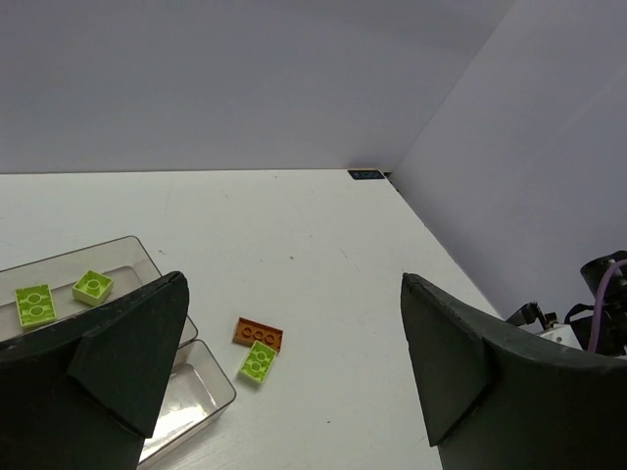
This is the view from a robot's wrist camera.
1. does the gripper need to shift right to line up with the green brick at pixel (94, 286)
no
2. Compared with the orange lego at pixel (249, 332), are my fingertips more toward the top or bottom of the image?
The fingertips are closer to the top edge than the orange lego at pixel (249, 332).
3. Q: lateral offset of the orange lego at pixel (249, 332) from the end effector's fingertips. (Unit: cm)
About 7.1 cm to the left, I think.
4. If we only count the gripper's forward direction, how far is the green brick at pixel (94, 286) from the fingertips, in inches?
Roughly 6.4 in.
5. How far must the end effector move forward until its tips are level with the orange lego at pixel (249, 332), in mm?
The orange lego at pixel (249, 332) is 145 mm ahead.
